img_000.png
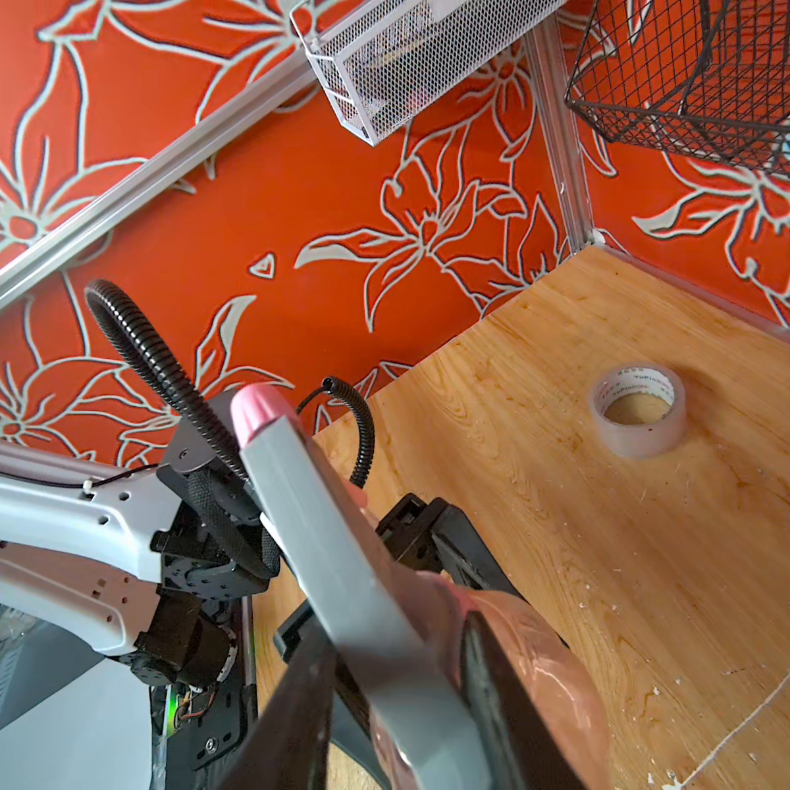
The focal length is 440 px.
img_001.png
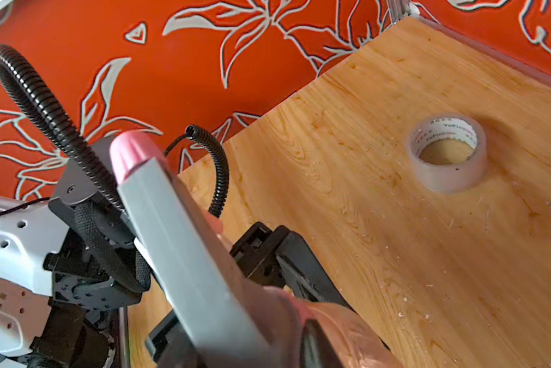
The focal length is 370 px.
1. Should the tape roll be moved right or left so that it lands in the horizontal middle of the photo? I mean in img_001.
left
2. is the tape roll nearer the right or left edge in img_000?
right
